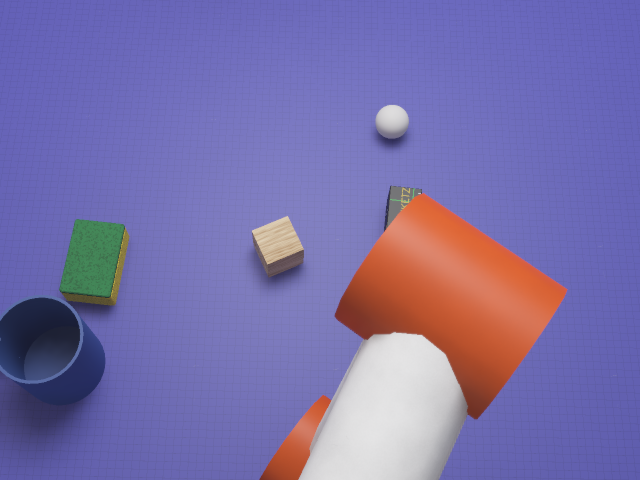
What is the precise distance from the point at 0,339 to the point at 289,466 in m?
0.335

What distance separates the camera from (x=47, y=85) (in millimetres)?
1075

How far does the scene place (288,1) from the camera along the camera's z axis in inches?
44.44

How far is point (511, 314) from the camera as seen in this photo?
503 millimetres

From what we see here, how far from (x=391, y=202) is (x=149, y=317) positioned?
0.296 m

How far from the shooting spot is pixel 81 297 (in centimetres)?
95.5

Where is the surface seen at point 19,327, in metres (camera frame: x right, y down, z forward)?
(-0.308, 0.090, 0.903)

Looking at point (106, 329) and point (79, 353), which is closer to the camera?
point (79, 353)

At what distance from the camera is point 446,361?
1.677 feet

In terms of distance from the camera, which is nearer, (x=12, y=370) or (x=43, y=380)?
(x=43, y=380)

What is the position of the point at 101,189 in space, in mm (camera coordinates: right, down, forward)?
(-254, -59, 1026)

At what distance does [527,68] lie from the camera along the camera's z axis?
3.608 ft

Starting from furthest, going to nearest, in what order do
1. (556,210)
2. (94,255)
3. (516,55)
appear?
(516,55) → (556,210) → (94,255)

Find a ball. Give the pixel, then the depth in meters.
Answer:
(392, 121), 1.025 meters

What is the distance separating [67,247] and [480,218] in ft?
1.556

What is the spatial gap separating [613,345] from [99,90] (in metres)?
0.671

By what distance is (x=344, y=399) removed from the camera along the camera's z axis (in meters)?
0.526

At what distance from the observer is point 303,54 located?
110.0cm
